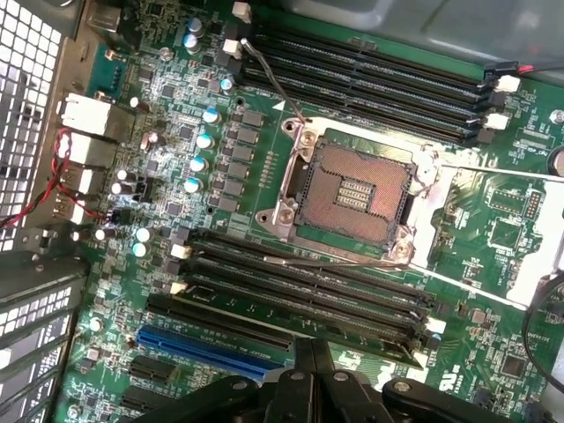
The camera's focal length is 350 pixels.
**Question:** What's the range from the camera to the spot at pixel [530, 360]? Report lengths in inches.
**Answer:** About 8.1 inches.

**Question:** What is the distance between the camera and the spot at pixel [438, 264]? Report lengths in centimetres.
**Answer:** About 20.7 centimetres.

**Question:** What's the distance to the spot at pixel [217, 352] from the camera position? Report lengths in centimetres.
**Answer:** About 20.7 centimetres.

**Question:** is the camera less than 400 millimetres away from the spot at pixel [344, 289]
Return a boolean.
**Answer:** True

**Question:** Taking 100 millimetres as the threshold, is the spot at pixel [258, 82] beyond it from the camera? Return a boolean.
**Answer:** True

